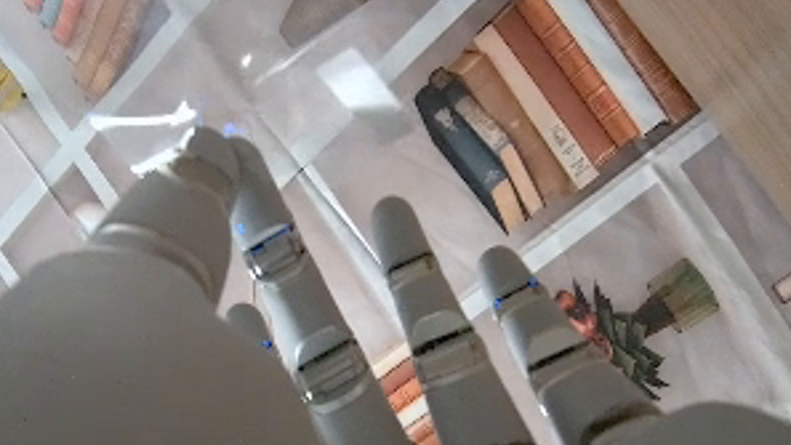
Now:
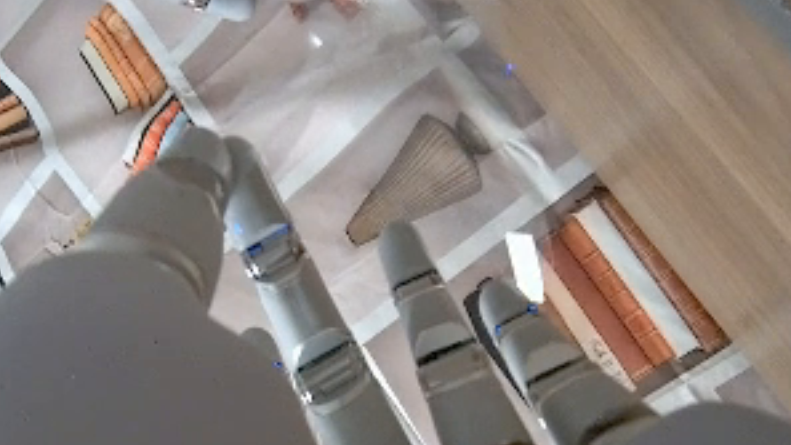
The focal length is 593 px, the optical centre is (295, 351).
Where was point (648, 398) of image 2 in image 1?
[611, 183]
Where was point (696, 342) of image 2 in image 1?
[663, 115]
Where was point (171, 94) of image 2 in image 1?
out of view
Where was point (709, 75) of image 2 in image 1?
out of view
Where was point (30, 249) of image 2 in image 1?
out of view
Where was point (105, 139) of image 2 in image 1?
out of view
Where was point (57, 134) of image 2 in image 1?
out of view
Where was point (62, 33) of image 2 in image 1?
out of view
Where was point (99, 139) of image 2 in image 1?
out of view
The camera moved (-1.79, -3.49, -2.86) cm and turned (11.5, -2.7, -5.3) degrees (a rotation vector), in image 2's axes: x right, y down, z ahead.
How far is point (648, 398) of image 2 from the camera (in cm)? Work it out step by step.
Match in image 1: (611, 183)
Lens distortion: small, but non-square pixels can throw off triangulation
Depth by eye ≈ 44.7 cm
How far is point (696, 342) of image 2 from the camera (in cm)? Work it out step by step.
Match in image 1: (663, 115)
Lens distortion: small, but non-square pixels can throw off triangulation
Depth by eye ≈ 43.7 cm
